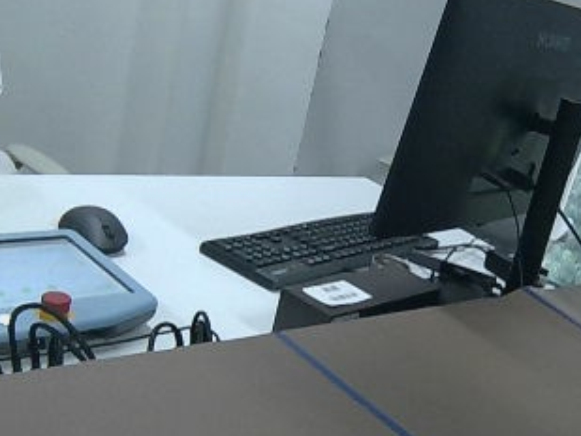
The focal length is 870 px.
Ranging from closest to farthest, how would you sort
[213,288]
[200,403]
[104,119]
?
[200,403], [213,288], [104,119]

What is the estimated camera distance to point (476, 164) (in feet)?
3.708

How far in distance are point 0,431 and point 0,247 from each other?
19.51 inches

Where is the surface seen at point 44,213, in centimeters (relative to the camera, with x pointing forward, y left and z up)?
(125.4, 33.3, 0.4)

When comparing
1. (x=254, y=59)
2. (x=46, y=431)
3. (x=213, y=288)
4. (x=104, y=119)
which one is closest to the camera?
(x=46, y=431)

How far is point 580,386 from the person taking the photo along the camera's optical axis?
0.854 meters

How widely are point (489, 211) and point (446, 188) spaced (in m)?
0.140

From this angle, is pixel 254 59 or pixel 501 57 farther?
pixel 254 59

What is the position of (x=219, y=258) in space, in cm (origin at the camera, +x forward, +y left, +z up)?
(122.8, 9.7, -5.7)

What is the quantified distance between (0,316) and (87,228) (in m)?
0.288

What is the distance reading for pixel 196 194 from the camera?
1478mm

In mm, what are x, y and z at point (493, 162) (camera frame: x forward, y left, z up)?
(1162, -273, 76)

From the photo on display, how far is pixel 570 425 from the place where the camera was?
771 mm

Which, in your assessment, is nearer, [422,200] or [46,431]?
[46,431]

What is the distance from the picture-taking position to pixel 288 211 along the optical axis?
1503 mm

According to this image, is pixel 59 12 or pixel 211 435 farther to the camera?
pixel 59 12

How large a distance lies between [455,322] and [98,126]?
2054mm

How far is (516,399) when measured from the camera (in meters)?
0.797

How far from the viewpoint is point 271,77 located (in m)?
2.586

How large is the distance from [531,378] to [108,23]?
214.7cm

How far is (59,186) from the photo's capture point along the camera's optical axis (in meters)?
1.370

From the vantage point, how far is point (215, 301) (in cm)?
110.4

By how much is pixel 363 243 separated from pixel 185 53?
145.2cm
